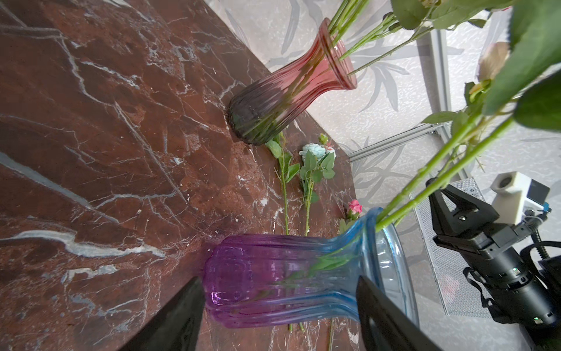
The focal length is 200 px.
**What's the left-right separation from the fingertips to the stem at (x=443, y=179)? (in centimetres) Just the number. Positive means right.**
+11.2

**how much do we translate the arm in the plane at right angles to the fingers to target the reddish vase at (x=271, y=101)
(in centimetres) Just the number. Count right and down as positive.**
[-0.9, -4.3]

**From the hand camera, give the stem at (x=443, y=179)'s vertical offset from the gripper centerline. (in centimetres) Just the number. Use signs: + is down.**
-2.6

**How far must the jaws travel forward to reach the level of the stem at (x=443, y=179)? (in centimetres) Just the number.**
5.4

